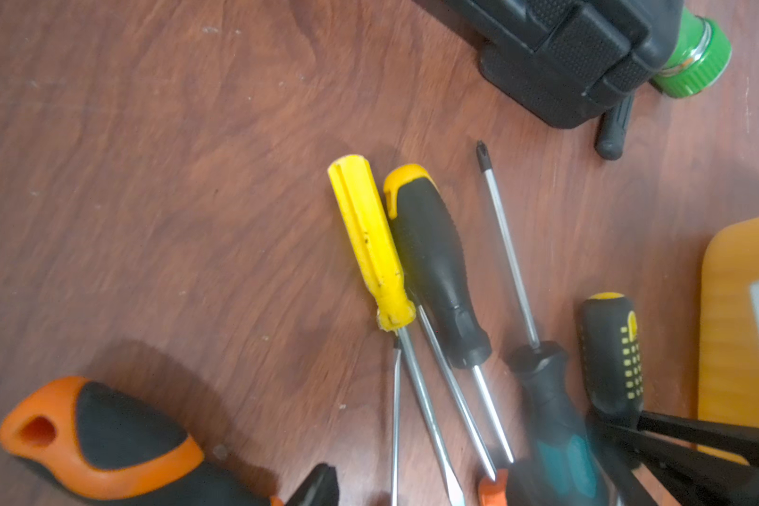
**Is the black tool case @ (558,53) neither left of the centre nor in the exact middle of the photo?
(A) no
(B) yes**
(B) yes

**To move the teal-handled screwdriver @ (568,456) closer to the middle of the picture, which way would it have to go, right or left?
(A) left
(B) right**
(A) left

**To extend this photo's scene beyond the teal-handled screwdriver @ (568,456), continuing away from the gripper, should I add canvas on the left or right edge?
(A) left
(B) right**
(B) right

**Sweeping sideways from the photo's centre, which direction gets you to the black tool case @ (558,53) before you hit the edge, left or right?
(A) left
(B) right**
(B) right

